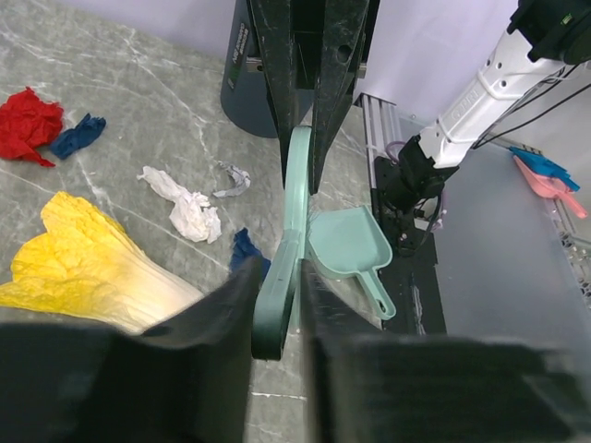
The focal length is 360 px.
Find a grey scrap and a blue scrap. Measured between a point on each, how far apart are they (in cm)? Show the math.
Grey scrap: pixel (241, 177), depth ≈ 56.9 cm
Blue scrap: pixel (75, 138), depth ≈ 49.6 cm
Gap across the image ≈ 22.5 cm
Depth gap = 56.9 − 49.6 = 7.3 cm
Distance = √(gap across the image² + depth gap²) = √(22.5² + 7.3²) = 23.7 cm
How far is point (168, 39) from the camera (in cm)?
70.7
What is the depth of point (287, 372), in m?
0.460
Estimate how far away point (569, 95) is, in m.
0.858
